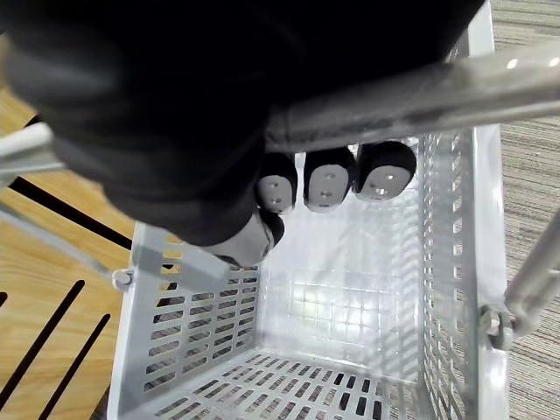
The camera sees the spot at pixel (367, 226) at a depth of 34cm.
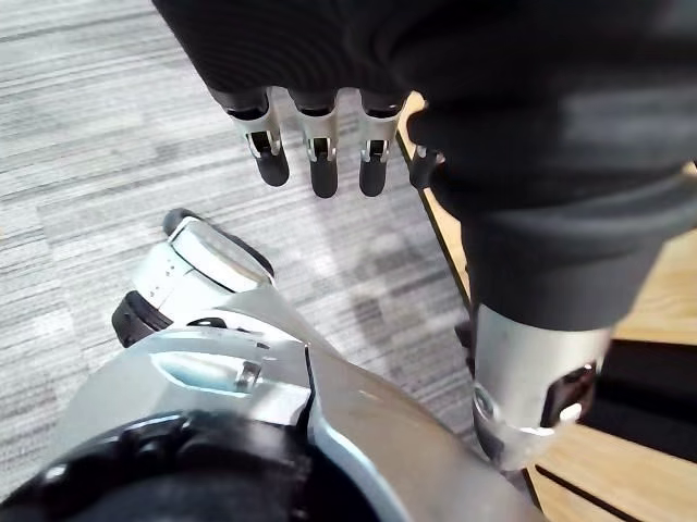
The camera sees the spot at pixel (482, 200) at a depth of 6cm.
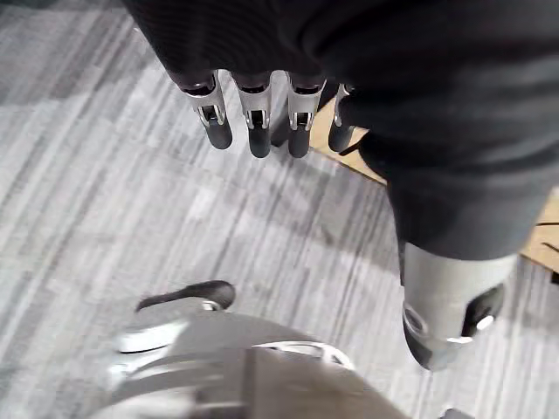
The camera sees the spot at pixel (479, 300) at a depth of 8cm.
